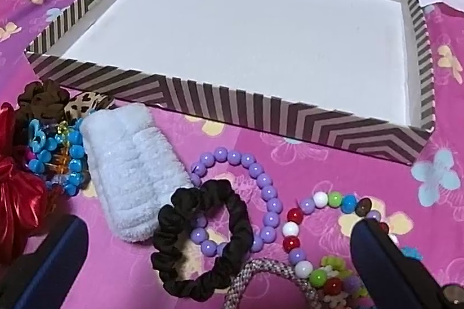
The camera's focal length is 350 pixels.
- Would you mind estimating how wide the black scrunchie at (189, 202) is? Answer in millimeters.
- Roughly 55 mm.
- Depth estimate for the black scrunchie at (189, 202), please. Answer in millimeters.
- The depth is 177 mm.
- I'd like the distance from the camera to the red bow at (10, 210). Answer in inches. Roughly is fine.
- I'd estimate 7 in.
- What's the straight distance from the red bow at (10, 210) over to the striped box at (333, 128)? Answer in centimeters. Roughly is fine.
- Estimated: 21 cm.
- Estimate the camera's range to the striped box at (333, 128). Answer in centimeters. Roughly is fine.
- Roughly 21 cm from the viewpoint.
